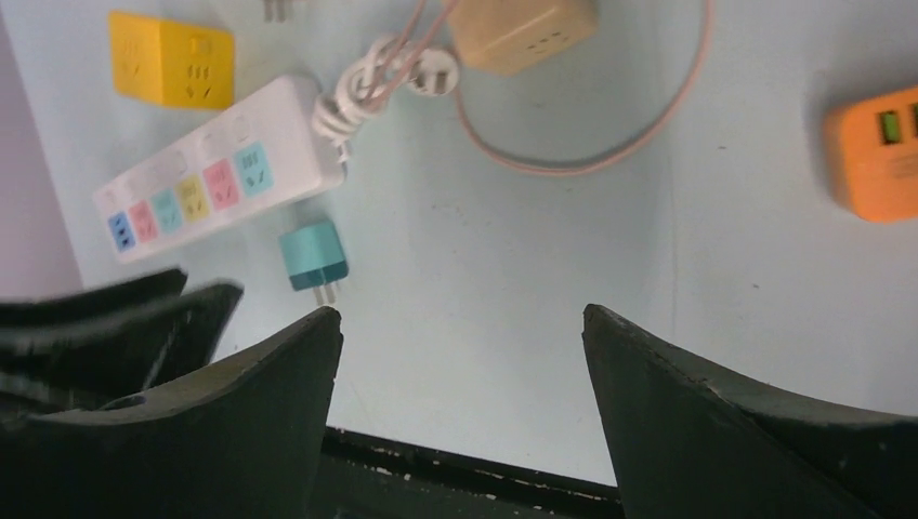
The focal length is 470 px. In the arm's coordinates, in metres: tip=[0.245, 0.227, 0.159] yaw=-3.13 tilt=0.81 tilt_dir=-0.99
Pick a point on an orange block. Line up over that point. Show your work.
Orange block: pixel (875, 151)
Where the gripper would land: (586, 242)
Gap right in the image: about 0.118 m
Gap up in the image: about 0.052 m
Image right, in the arm's axes = (cos(yaw), sin(yaw)) = (cos(-3.13), sin(-3.13)) = (-1.000, -0.012)
Image up, in the arm's axes = (-sin(yaw), cos(yaw)) = (0.012, -1.000)
Move = gap right * image right + gap up * image up = 0.118 * (-1.000, -0.012) + 0.052 * (0.012, -1.000) = (-0.117, -0.053) m
Goal = tip + move = (0.245, 0.227) + (-0.117, -0.053) = (0.128, 0.174) m
Length of the move = sqrt((-0.117)^2 + (-0.053)^2) = 0.128 m
Lined up to begin with (within 0.02 m)? 0.128 >= 0.02, so no
